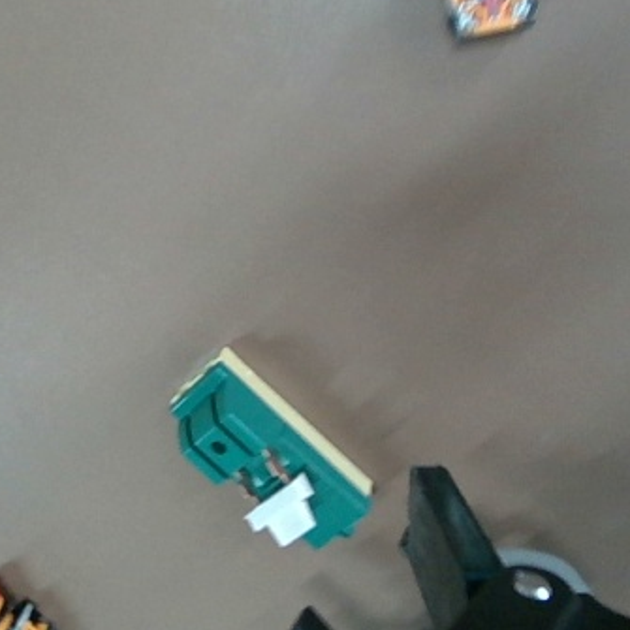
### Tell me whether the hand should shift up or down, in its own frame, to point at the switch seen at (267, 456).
down

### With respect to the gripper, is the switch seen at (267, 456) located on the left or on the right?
right

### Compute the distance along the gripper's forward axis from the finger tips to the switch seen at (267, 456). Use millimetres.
216

